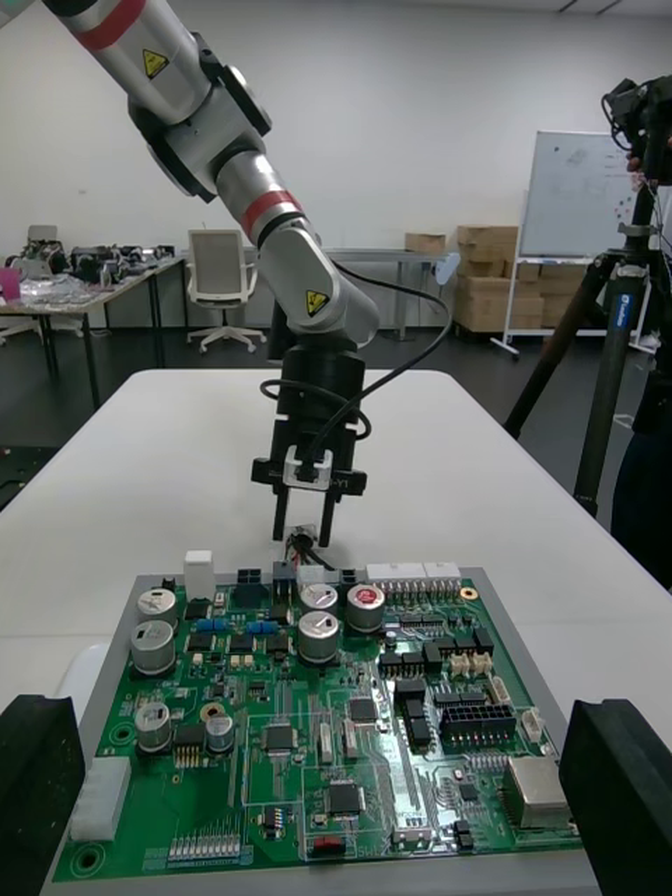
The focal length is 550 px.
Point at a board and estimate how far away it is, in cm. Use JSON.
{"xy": [378, 779], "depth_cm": 19.3}
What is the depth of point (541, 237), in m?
4.472
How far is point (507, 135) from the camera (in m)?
4.654
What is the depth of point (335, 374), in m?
0.537
